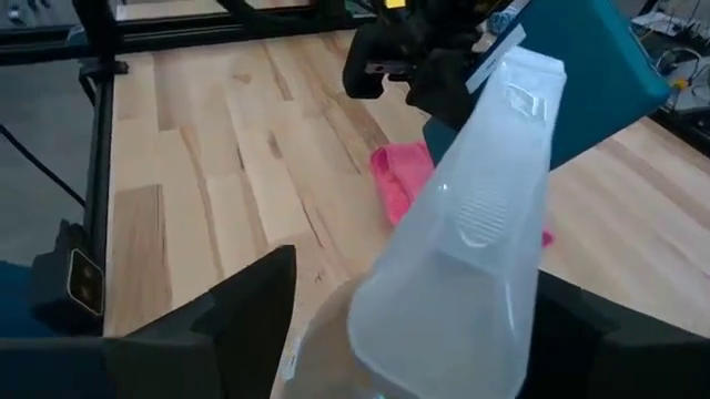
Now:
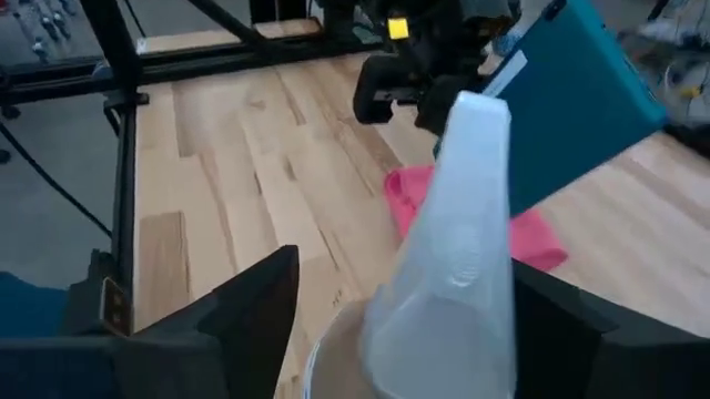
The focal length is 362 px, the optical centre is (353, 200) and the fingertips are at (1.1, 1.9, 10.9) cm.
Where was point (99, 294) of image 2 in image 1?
[66, 266]
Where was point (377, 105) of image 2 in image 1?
[368, 79]
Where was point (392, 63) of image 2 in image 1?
[385, 33]
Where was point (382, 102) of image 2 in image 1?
[373, 75]
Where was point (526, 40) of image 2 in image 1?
[523, 16]
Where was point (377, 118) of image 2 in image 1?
[367, 93]
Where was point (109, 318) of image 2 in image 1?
[77, 292]
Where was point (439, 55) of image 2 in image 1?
[434, 29]
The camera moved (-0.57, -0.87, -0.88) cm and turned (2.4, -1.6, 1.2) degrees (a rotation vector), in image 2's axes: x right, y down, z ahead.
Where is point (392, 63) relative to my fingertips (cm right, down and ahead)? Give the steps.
In image 1: (385, 33)
Lens distortion: small, but the parallax is too slight for a reliable depth
Depth ≈ 29.6 cm
Right of the camera = (x - centre x) * depth / focal length = (392 - 353) * 29.6 / 362 = 3.2 cm
Down from the camera = (y - centre y) * depth / focal length = (63 - 200) * 29.6 / 362 = -11.2 cm
Offset = (right, down, depth) - fingertips = (3.2, -11.2, 29.6) - (1.1, 1.9, 10.9) = (2.1, -13.1, 18.7) cm
Between the fingers? no
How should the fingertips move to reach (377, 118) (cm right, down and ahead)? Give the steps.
In image 1: (367, 93)
Lens distortion: small
Without the rotation = (367, 93) rotated by (-2.4, 1.6, -1.2) degrees = (375, 109)
Shift in y = 109 - 118 = -9 px, too small to triangulate
Depth ≈ 32.9 cm
Right of the camera = (x - centre x) * depth / focal length = (377 - 353) * 32.9 / 362 = 2.2 cm
Down from the camera = (y - centre y) * depth / focal length = (118 - 200) * 32.9 / 362 = -7.5 cm
Offset = (right, down, depth) - fingertips = (2.2, -7.5, 32.9) - (1.1, 1.9, 10.9) = (1.1, -9.4, 22.0) cm
Between the fingers? no
